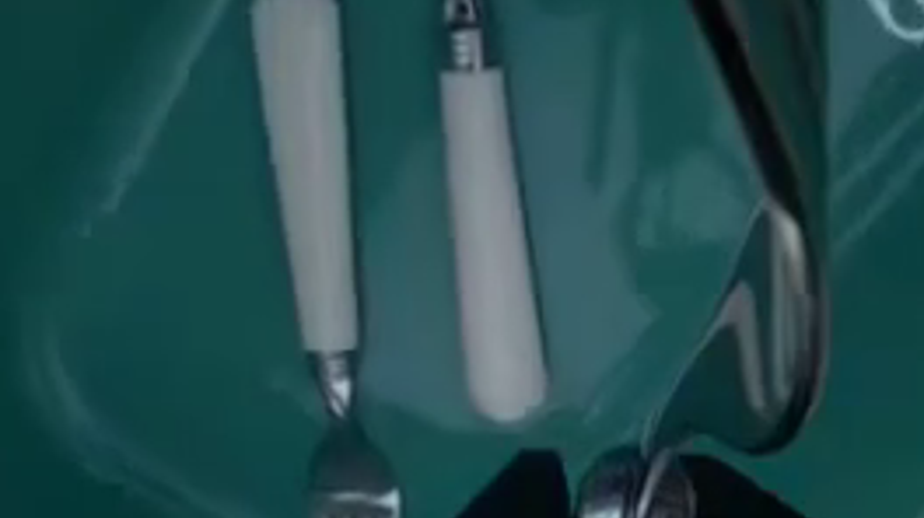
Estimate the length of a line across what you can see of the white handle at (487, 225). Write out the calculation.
Real size ≈ 8.2 cm
Edges: (469, 76), (512, 420)
Size in pixels = √((512 − 469)² + (420 − 76)²) = 347 px
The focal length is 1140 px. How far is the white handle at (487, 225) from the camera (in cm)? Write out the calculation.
Depth = focal length × real size / size in pixels = 1140 × 8.2 / 347 = 26.9 cm
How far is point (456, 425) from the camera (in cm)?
28.2
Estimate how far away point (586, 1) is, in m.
0.235
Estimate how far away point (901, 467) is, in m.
0.205
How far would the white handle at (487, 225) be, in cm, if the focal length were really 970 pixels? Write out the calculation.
Depth = focal length × real size / size in pixels = 970 × 8.2 / 347 = 22.9 cm
